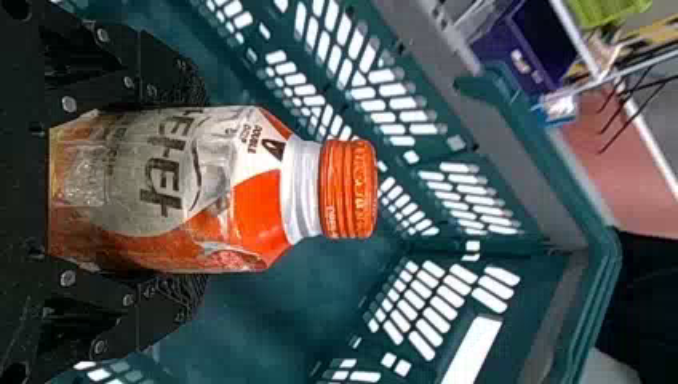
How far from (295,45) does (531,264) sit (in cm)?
27.6

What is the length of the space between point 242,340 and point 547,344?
0.283 meters

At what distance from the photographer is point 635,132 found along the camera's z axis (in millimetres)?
2095

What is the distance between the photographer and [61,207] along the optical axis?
0.135 m

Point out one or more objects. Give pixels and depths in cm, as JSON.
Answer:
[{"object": "bottle", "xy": [240, 192], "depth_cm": 12.2}]

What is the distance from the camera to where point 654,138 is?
215.0 cm

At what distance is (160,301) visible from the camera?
14.0cm

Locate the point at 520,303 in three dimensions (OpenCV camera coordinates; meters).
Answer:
(0.143, 0.089, 0.271)

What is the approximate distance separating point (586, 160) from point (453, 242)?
8.482ft

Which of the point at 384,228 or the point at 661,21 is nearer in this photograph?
the point at 384,228

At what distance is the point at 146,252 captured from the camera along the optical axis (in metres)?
0.131

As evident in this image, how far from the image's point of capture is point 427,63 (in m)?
0.228

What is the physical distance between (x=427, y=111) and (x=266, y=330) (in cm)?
28.2

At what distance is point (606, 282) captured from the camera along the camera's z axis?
9.47 inches

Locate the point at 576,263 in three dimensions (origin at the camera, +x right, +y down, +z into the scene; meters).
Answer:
(0.179, 0.055, 0.258)

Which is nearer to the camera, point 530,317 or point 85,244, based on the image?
point 85,244

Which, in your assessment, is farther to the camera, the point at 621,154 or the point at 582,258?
the point at 621,154

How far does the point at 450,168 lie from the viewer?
29.4cm
